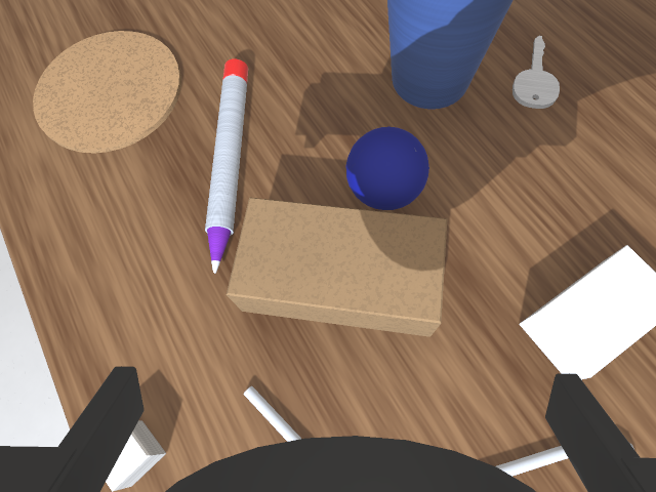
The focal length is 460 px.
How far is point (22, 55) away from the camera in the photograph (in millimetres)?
311

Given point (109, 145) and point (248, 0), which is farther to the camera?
point (248, 0)

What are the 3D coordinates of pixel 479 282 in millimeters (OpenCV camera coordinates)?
(78, 19, 234)

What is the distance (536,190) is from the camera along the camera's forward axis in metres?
0.25

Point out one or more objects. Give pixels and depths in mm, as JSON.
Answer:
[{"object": "coaster", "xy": [107, 91], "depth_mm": 290}, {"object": "cup", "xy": [440, 46], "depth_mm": 223}, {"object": "ball", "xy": [387, 168], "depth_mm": 216}, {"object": "block", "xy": [135, 458], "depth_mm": 194}, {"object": "key", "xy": [536, 82], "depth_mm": 275}, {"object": "marker", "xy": [227, 159], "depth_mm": 254}]

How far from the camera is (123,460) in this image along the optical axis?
0.636 feet

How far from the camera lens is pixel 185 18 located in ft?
1.03

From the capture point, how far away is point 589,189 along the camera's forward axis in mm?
250

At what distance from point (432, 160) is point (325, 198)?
0.07m

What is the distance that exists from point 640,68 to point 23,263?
380 millimetres

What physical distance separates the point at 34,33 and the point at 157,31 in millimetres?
88

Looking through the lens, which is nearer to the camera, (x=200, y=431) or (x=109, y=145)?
(x=200, y=431)

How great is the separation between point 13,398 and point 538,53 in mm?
1128

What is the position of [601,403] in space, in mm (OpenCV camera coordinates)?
(126, 72, 210)

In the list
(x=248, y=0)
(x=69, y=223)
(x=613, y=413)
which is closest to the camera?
(x=613, y=413)

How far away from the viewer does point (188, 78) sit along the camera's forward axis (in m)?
0.30

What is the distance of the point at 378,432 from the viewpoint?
21.1cm

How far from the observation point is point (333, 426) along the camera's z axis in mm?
213
